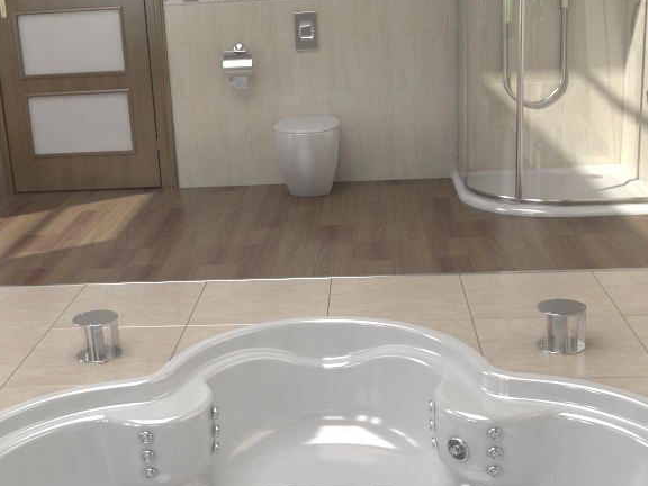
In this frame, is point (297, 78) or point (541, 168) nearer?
point (541, 168)

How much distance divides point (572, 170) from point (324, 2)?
1620 millimetres

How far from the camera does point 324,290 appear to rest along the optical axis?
12.5 feet

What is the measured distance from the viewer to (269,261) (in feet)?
13.8

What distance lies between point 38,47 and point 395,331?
10.2 feet

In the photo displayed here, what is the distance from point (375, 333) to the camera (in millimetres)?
3431

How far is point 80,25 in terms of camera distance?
5437mm

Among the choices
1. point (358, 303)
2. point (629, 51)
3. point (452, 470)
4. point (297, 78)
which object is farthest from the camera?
point (297, 78)

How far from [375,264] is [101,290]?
111 cm

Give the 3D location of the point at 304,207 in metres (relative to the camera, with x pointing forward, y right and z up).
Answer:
(5.08, -0.10, 0.18)

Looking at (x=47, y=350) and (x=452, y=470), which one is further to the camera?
(x=47, y=350)

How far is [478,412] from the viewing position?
2.89 meters

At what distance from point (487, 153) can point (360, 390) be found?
180 centimetres

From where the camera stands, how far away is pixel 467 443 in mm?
2896

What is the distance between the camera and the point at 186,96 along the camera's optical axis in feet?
18.0

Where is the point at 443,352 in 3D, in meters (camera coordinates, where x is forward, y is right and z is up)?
(3.25, 0.39, -0.36)

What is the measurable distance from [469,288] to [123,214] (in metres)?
2.10

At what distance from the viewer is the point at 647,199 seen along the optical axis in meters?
4.67

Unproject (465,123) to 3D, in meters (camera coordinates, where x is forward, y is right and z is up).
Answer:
(5.05, 0.70, 0.60)

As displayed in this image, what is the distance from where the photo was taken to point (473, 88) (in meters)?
4.86

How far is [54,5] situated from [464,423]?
3.62m

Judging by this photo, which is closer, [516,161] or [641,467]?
[641,467]

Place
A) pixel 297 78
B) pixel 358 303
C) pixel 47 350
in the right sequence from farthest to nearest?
pixel 297 78 > pixel 358 303 > pixel 47 350
